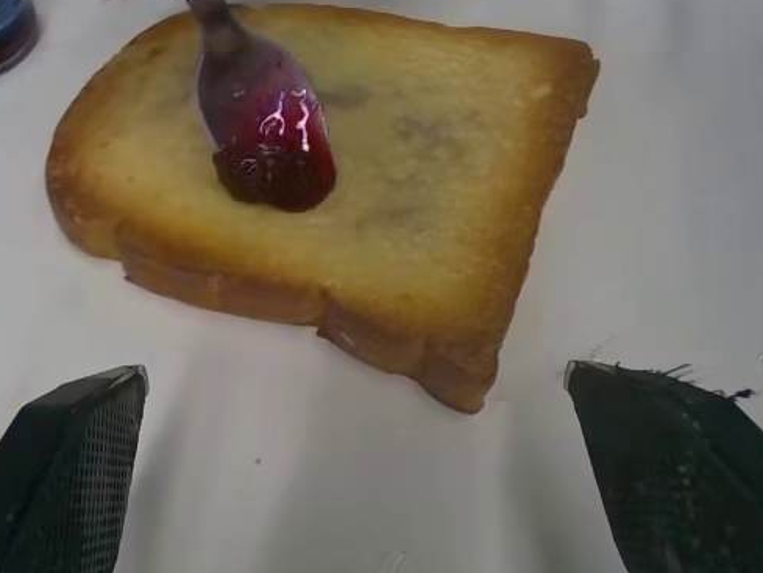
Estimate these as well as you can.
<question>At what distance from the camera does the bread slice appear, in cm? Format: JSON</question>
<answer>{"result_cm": 15.3}</answer>
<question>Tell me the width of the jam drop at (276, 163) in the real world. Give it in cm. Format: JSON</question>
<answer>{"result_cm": 2.6}</answer>
